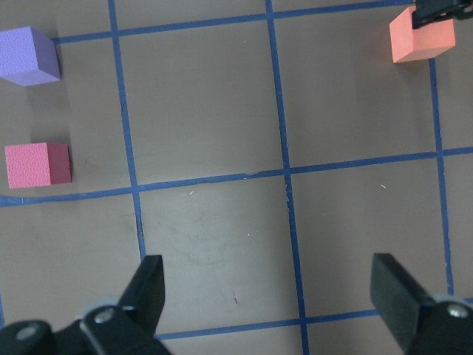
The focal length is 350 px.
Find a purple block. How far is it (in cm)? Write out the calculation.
Position in the image: (28, 58)
Edge pixels: (23, 27), (31, 85)
Size in the image = √((31 − 23)² + (85 − 27)²) = 59 px
Actual size ≈ 8.6 cm
Distance from the camera = focal length × actual size / size in the image = 350 × 8.6 / 59 = 51.0 cm
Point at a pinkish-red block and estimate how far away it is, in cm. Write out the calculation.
Position in the image: (37, 164)
Edge pixels: (36, 144), (40, 186)
Size in the image = √((40 − 36)² + (186 − 144)²) = 42 px
Actual size ≈ 5.9 cm
Distance from the camera = focal length × actual size / size in the image = 350 × 5.9 / 42 = 49.2 cm
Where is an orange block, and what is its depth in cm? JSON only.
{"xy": [424, 42], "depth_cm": 47.3}
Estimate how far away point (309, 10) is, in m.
0.528
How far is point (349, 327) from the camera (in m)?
0.557
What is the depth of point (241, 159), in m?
0.541
